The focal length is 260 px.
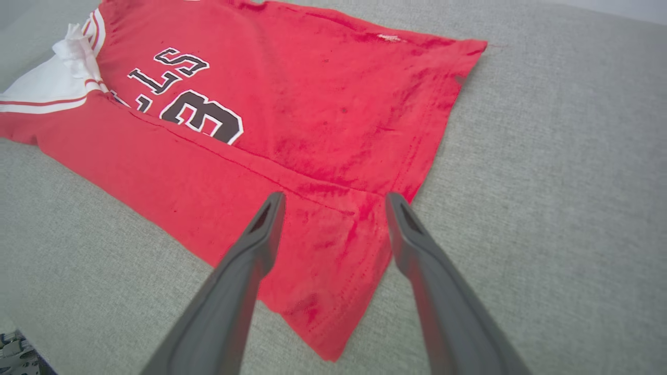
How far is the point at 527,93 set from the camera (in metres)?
0.190

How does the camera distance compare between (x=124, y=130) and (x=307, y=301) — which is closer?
(x=307, y=301)

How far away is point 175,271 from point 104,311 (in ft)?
0.205

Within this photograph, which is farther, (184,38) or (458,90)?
(184,38)

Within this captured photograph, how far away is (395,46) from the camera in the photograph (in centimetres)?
21.7

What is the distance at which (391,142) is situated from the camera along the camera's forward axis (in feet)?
0.589

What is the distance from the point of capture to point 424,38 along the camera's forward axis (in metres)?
0.213

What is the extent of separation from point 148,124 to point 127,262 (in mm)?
113

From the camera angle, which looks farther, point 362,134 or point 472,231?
point 362,134

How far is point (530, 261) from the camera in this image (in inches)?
5.62

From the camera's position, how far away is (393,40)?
21.9 cm

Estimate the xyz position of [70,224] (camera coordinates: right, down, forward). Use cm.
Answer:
(-21.4, 3.2, 20.0)

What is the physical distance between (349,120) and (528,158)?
4.91 inches

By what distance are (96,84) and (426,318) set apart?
33.6 cm

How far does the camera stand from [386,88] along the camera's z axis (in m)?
0.198

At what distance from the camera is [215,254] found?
16.3 centimetres

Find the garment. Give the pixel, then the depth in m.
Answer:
(312, 94), 0.207 m

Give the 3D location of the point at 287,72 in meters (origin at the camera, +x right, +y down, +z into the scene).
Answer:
(-0.038, -0.100, 0.224)
